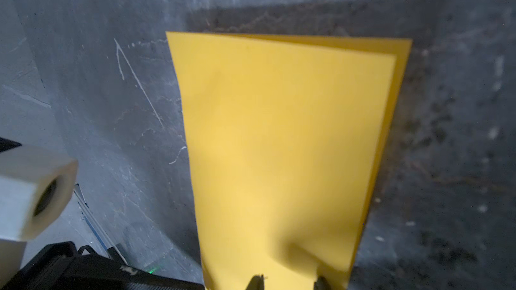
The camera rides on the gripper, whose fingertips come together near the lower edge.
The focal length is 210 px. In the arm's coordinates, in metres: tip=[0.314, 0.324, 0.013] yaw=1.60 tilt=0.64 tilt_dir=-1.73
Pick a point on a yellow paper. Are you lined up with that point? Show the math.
Yellow paper: at (289, 103)
Spot straight below the gripper: (295, 276)
Offset right in the image: about -0.002 m
Offset up in the image: about 0.073 m
Image right, in the arm's axes = (cos(yaw), sin(yaw)) = (cos(1.60), sin(1.60)) = (-0.029, 1.000)
Image up, in the arm's axes = (-sin(yaw), cos(yaw)) = (-1.000, -0.029)
Move = offset right * image right + offset up * image up = -0.002 * (-0.029, 1.000) + 0.073 * (-1.000, -0.029) = (-0.073, -0.004) m
Target = tip + move = (0.314, 0.324) + (-0.073, -0.004) = (0.241, 0.320) m
Length of the move = sqrt((-0.073)^2 + (-0.004)^2) = 0.073 m
Lined up (within 0.02 m)? 0.073 >= 0.02, so no
